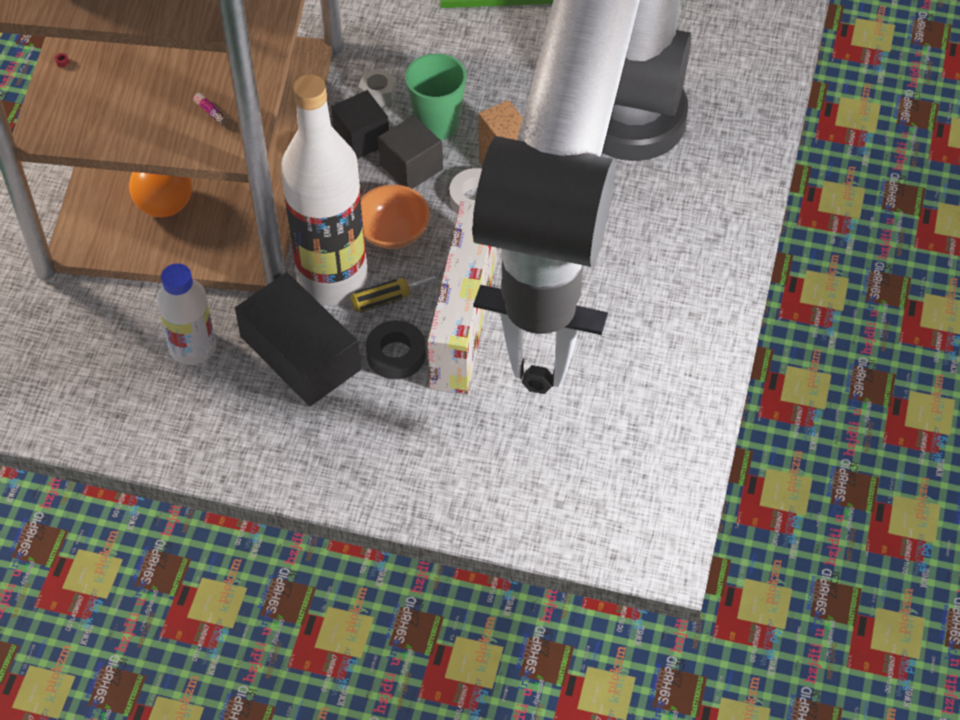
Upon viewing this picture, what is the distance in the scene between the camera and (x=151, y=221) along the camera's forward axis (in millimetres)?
2057

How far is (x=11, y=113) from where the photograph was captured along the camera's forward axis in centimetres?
335.4

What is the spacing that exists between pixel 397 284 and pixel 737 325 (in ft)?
1.182

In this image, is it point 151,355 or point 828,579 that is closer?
point 151,355

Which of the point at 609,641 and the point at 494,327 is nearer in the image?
the point at 494,327

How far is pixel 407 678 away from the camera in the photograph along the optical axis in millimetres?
2746

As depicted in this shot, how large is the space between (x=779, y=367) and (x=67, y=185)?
1.344m

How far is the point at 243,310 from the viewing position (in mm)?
1939

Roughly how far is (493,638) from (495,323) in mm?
904

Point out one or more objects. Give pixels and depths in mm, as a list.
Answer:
- screwdriver (384, 293): 1993 mm
- battery (210, 109): 1888 mm

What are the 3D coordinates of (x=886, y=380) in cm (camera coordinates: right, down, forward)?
(64.9, 3.3, 302.8)

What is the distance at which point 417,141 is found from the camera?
2.070 metres

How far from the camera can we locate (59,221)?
205.7cm

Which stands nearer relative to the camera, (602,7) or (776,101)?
(602,7)

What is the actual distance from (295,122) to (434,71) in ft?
0.548

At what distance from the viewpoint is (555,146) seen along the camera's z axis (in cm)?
155.8

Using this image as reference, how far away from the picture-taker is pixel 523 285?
1.623 metres

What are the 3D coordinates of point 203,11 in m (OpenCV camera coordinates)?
(-0.251, -0.316, 1.721)
